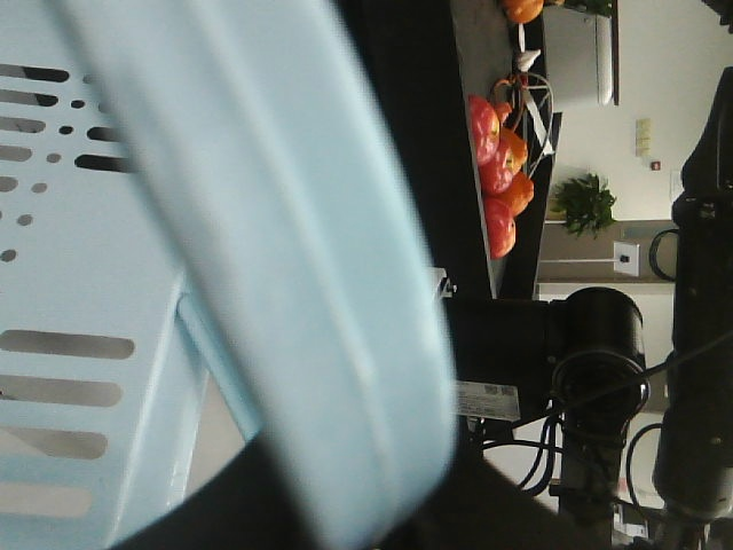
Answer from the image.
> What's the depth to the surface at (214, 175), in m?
~0.06 m
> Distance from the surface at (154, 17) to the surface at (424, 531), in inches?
~2 in
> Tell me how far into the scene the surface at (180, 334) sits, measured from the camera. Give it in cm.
~21 cm
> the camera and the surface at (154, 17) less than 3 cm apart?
no
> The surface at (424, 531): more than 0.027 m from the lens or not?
yes
